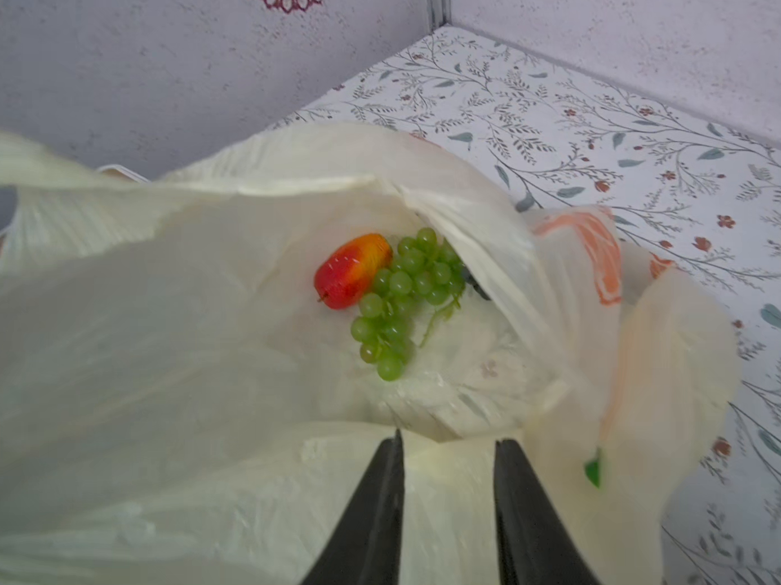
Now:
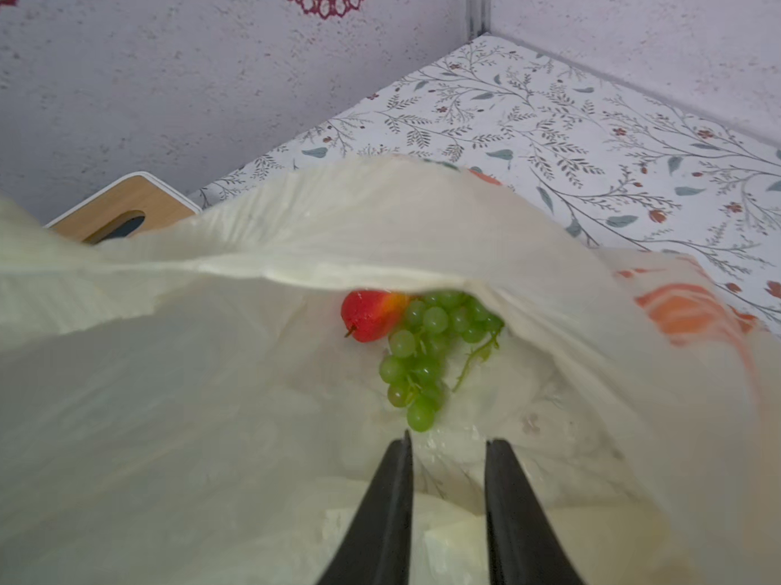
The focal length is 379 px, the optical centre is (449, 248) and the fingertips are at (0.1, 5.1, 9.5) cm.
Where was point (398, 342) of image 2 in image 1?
[367, 305]
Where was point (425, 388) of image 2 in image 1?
[393, 344]
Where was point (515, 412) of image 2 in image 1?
[475, 361]
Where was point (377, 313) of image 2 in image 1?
[347, 281]
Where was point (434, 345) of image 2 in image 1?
[401, 307]
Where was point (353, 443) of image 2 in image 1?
[330, 396]
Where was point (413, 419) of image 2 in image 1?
[383, 370]
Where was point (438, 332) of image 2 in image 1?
[404, 294]
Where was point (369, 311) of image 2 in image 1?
[340, 279]
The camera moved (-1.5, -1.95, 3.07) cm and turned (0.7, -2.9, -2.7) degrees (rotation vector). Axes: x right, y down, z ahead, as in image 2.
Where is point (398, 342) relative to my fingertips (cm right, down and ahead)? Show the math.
In image 1: (367, 305)
Lens distortion: small
Corrected for the turn = (367, 305) rotated by (-0.7, 2.9, 2.7) degrees = (384, 306)
Disparity in y = 306 - 342 = -36 px
Pixels from centre = 306 - 248 = 58 px
Depth = (focal length · move down - pixels from centre · move ahead) / disparity = (379 · (-1.95) - 58 · 3.07) / (-36) = (-739.05 - 178.06) / (-36) = -917.11 / (-36) = 25.5 cm
Right of the camera ≈ -3.5 cm
Down from the camera ≈ 5.9 cm
Offset = (right, down, depth) - fingertips = (-3.5, 5.9, 25.5) - (0.1, 5.1, 9.5) = (-3.6, 0.8, 16.0) cm
If I closed now, would that point be between the fingertips? no
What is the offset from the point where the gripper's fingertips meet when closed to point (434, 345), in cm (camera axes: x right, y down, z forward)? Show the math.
In image 1: (401, 307)
Lens distortion: small
Corrected for the turn = (401, 307) rotated by (-0.7, 2.9, 2.7) degrees = (417, 310)
Disparity in y = 310 - 345 = -35 px
Pixels from centre = 310 - 248 = 62 px
Depth = (focal length · move down - pixels from centre · move ahead) / disparity = (379 · (-1.95) - 62 · 3.07) / (-35) = (-739.05 - 190.34) / (-35) = -929.39 / (-35) = 26.6 cm
Right of the camera ≈ -1.0 cm
Down from the camera ≈ 6.4 cm
Offset = (right, down, depth) - fingertips = (-1.0, 6.4, 26.6) - (0.1, 5.1, 9.5) = (-1.1, 1.3, 17.1) cm
If I closed now, would that point be between the fingertips? no
